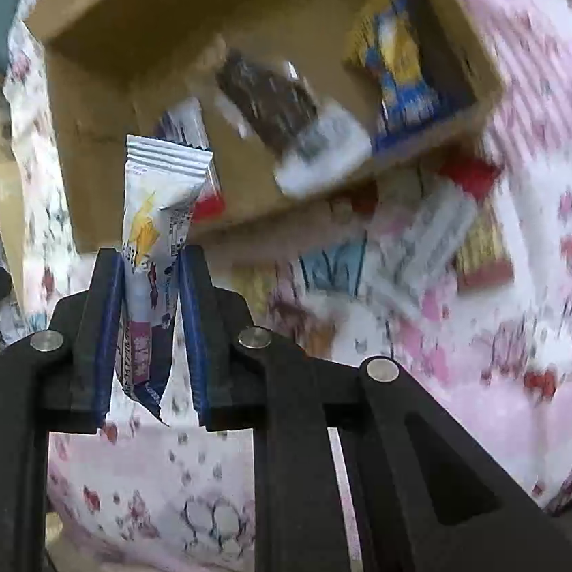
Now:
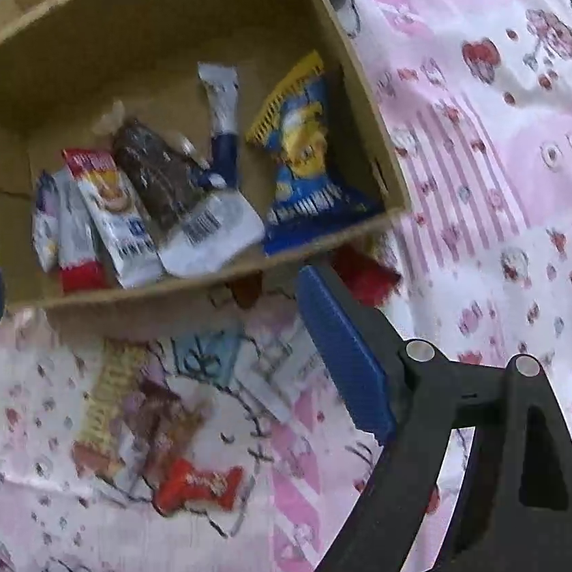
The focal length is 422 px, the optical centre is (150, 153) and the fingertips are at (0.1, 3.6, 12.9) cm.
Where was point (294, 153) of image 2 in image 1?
[393, 61]
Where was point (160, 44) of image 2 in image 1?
out of view
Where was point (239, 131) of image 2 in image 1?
[335, 53]
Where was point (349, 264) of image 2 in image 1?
[454, 165]
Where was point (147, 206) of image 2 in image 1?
[260, 134]
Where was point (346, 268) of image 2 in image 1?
[452, 169]
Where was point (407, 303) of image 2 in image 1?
[509, 194]
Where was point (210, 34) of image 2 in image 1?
out of view
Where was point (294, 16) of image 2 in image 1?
out of view
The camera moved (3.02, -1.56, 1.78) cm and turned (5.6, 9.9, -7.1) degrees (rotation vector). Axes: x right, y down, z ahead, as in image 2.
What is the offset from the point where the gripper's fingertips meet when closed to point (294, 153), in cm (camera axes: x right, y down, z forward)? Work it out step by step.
Same point in image 1: (393, 61)
Lens distortion: too large to triangulate
Depth ≈ 23.0 cm
Right of the camera ≈ 8.2 cm
Down from the camera ≈ 0.0 cm
From the fingertips = (right, down, depth) − fingertips = (8.2, 0.0, 23.0) − (0.1, 3.6, 12.9) = (8.1, -3.6, 10.1) cm
Is that point where the fingertips would close? no
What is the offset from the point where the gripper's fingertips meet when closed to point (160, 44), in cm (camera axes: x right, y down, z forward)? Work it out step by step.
Same point in image 1: out of view, so can't triangulate
Depth ≈ 32.2 cm
Right of the camera ≈ 0.8 cm
Down from the camera ≈ -8.5 cm
From the fingertips = (right, down, depth) − fingertips = (0.8, -8.5, 32.2) − (0.1, 3.6, 12.9) = (0.7, -12.1, 19.3) cm
Is that point where the fingertips would close? no
